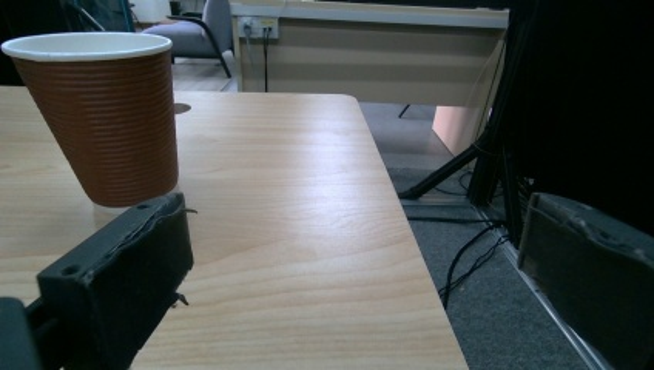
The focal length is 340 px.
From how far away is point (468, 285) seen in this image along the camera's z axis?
1.061 meters

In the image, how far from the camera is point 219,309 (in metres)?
0.172

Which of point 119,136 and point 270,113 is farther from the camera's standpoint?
point 270,113

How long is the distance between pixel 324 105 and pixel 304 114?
5.0 cm

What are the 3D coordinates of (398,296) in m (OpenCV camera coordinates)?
(0.040, 0.062, 0.185)

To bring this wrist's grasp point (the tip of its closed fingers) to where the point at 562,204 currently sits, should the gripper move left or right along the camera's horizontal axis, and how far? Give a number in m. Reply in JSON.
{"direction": "right", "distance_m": 0.045}

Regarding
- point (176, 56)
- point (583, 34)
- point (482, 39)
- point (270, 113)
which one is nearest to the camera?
point (270, 113)

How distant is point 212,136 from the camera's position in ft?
1.193

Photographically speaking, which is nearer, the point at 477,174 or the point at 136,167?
the point at 136,167

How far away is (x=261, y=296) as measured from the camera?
181 mm

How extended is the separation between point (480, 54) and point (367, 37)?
0.522 metres

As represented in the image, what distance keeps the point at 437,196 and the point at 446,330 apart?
1.398 m

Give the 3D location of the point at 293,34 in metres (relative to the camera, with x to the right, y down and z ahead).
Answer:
(-0.138, -0.646, 1.441)

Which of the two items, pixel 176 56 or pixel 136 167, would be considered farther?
pixel 176 56

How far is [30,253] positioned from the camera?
0.200 metres

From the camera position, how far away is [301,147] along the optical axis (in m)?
0.348

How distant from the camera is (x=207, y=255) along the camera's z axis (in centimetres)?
20.6

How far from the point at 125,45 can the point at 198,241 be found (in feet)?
0.507

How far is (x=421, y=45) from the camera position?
147.9cm

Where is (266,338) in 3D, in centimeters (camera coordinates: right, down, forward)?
(-2.9, 7.4, 16.0)

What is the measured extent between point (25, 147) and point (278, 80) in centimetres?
129.3

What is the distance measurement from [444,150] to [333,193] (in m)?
1.836

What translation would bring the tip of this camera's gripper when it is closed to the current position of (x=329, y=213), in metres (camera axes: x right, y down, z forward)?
(-0.006, 0.015, 0.137)

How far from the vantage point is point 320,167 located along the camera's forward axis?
312 mm

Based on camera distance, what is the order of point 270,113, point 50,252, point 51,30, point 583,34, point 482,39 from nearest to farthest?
point 50,252 < point 270,113 < point 583,34 < point 51,30 < point 482,39

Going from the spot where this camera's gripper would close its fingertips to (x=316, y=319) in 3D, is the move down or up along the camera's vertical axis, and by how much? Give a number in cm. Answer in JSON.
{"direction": "down", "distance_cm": 6.2}

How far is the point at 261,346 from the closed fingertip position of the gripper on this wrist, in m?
0.090
